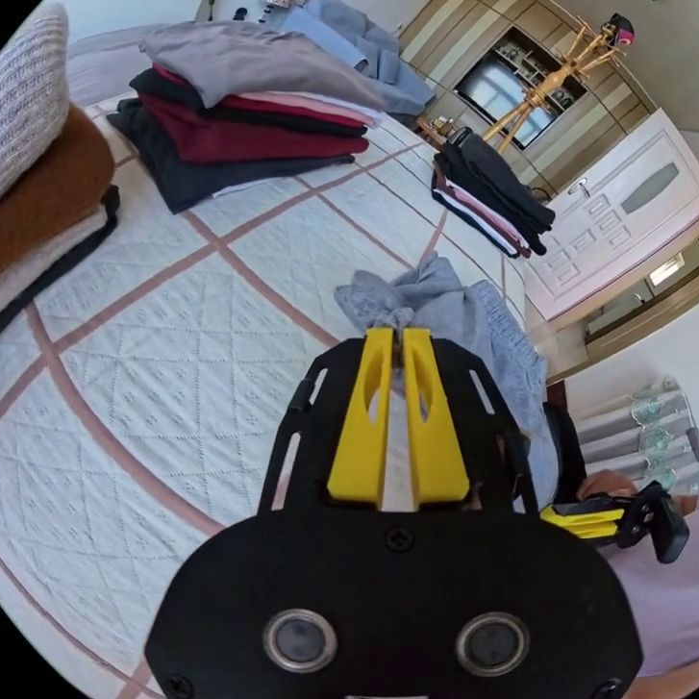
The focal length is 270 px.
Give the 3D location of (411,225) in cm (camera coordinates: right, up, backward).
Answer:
(13.1, 26.9, -53.5)

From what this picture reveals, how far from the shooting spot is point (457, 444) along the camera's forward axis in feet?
0.234

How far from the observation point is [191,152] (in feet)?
0.843

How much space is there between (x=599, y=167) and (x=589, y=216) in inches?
20.46

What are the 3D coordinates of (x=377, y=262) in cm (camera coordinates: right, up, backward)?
(4.3, 13.8, -41.6)

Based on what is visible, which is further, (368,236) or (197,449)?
(368,236)

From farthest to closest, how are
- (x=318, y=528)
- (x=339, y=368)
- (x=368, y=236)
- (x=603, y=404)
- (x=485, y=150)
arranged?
(x=603, y=404) → (x=485, y=150) → (x=368, y=236) → (x=339, y=368) → (x=318, y=528)

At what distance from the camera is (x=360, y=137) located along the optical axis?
1.473 ft

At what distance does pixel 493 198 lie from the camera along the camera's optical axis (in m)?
0.636

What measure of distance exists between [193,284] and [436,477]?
0.965 ft

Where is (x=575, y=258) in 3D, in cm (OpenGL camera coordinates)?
(233.3, 93.8, -205.7)

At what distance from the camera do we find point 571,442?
54.9cm

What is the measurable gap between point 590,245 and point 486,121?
2.480 metres

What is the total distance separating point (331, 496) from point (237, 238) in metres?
0.335

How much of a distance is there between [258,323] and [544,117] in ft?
16.226

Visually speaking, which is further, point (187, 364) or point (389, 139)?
point (389, 139)

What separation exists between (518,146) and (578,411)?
3926mm

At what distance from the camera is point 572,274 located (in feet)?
7.101

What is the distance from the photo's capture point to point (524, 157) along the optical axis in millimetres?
2834

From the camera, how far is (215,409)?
8.89 inches

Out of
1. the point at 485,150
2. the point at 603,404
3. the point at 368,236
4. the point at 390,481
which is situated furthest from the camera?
the point at 603,404

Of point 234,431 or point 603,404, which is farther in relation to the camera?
point 603,404

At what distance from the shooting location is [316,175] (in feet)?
1.505
